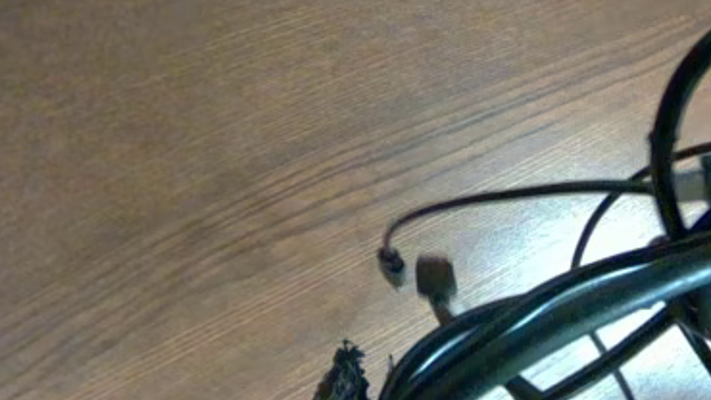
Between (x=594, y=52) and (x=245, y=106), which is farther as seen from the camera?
(x=594, y=52)

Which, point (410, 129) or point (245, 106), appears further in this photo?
point (410, 129)

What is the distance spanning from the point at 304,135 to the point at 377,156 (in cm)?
4.2

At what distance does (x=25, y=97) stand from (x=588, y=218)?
320 mm

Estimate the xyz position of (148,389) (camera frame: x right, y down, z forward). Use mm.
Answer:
(-96, 88, 300)

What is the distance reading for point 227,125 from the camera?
12.44 inches

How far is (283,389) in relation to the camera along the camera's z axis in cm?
32.2

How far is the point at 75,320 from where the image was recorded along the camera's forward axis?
29.1cm

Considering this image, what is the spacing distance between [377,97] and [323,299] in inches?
4.45

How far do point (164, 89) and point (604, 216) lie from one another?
0.28 m

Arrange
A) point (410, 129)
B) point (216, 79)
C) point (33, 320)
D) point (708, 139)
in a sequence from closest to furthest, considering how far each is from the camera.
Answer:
1. point (33, 320)
2. point (216, 79)
3. point (410, 129)
4. point (708, 139)

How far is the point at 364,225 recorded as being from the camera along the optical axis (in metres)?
0.34

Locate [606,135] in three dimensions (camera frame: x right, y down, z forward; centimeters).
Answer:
(16.4, -4.2, 39.8)

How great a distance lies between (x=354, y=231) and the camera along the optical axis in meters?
0.34

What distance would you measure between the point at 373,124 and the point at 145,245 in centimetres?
13.3

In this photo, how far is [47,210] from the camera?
0.29 meters

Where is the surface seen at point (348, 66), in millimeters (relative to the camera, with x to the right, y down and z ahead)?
(-3, -73, 339)

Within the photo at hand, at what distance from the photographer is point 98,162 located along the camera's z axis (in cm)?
29.5

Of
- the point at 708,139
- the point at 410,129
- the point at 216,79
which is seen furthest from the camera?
the point at 708,139

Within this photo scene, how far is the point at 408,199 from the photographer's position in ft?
1.14

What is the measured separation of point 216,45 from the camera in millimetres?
315

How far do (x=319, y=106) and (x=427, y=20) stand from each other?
0.08 meters

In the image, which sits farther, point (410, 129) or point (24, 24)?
point (410, 129)
